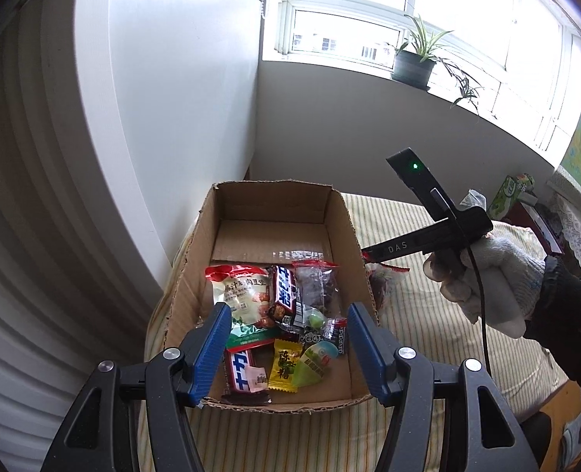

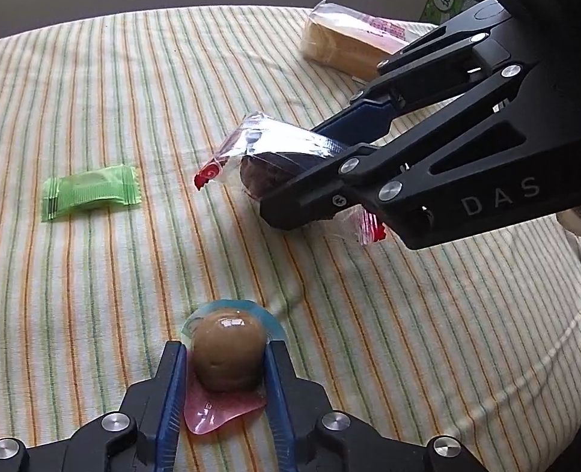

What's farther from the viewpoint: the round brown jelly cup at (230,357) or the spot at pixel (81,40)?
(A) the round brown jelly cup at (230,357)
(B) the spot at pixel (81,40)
(B) the spot at pixel (81,40)

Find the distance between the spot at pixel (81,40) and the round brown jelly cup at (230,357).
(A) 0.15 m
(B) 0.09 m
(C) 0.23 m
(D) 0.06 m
(C) 0.23 m

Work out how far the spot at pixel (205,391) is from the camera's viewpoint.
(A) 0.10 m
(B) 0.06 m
(A) 0.10 m

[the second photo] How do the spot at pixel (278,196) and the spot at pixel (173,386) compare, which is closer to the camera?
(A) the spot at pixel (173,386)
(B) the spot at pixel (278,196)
(A) the spot at pixel (173,386)

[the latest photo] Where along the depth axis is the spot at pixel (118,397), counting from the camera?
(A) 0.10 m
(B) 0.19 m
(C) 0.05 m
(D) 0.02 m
(A) 0.10 m

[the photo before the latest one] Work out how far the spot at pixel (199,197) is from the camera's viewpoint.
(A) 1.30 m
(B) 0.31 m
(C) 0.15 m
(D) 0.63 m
(B) 0.31 m

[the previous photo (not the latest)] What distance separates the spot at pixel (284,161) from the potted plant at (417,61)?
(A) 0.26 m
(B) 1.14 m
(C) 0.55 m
(C) 0.55 m

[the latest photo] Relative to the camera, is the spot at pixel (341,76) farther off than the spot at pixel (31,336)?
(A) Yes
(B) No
(A) Yes

